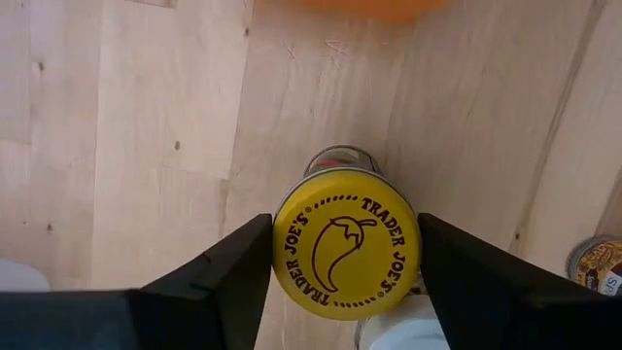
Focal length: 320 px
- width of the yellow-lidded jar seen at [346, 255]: 5cm.
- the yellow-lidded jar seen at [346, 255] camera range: 10cm.
